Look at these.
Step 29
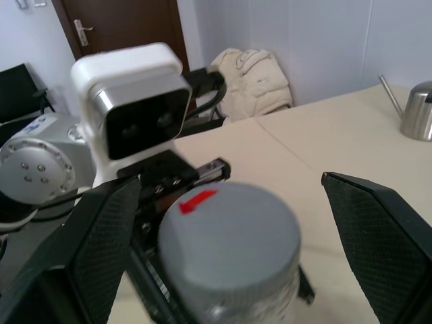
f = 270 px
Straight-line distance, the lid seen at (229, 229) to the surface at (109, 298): 40 millimetres.
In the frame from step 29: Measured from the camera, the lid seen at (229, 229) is 89 millimetres away.
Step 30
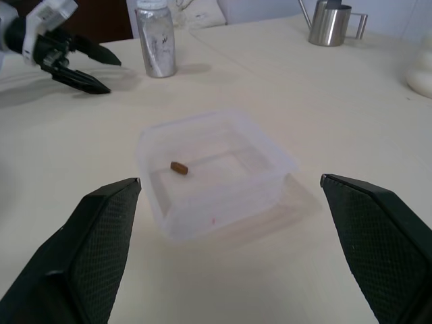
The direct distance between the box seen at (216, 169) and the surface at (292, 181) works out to 74 millimetres.
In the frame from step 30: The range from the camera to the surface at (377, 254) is 70 millimetres.
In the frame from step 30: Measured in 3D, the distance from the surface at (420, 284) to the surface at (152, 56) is 446 millimetres.
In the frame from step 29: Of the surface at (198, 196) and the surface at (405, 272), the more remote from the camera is the surface at (198, 196).
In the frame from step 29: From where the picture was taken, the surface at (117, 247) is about 77 millimetres away.
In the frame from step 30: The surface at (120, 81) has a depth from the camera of 447 millimetres.
